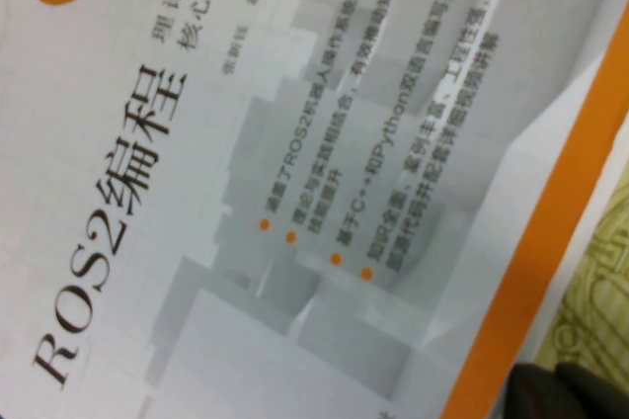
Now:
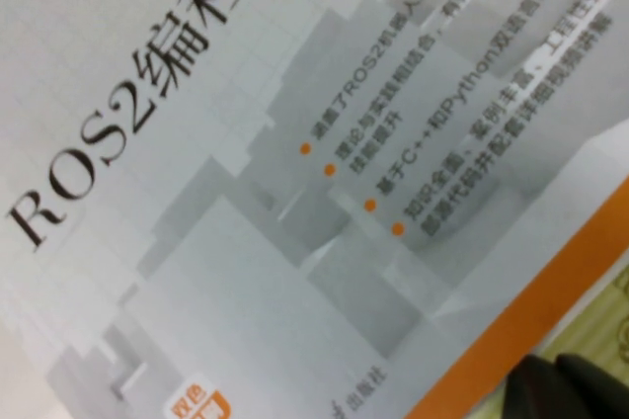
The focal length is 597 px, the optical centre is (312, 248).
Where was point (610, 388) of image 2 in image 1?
on the gripper
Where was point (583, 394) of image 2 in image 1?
on the gripper
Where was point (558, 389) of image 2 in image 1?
on the gripper
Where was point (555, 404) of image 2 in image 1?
on the gripper
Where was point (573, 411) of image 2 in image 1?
on the gripper
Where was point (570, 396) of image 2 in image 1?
on the gripper
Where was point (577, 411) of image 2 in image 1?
on the gripper
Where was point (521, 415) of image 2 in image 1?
on the gripper
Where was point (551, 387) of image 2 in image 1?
on the gripper
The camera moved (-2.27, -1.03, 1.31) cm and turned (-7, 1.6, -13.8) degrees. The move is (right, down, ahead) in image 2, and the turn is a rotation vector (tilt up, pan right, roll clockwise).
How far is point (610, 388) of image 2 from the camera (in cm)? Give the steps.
Same point in image 1: it moves with the camera, so can't triangulate
Depth: about 10.2 cm
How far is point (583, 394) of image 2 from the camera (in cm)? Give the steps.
Same point in image 1: it moves with the camera, so can't triangulate
Depth: about 10.1 cm
